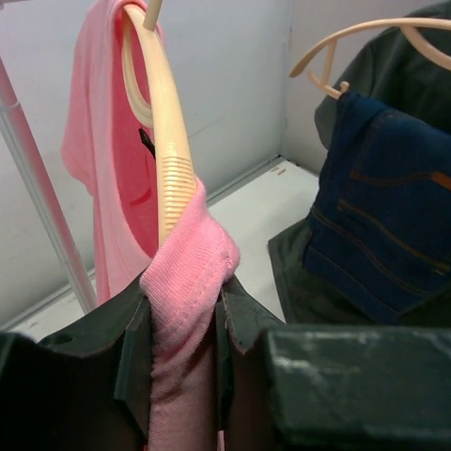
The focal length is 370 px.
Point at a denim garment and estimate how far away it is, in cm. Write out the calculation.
Position in the image: (401, 225)
Edge pixels: (377, 320), (427, 125)
Apparent size = √((427 - 377)² + (320 - 125)²) = 201 px
Actual size ≈ 24.3 cm
Distance from the camera = focal length × actual size / apparent size = 370 × 24.3 / 201 = 44.7 cm
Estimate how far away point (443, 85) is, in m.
0.432
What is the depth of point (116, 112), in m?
0.206
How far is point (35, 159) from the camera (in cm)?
31.5
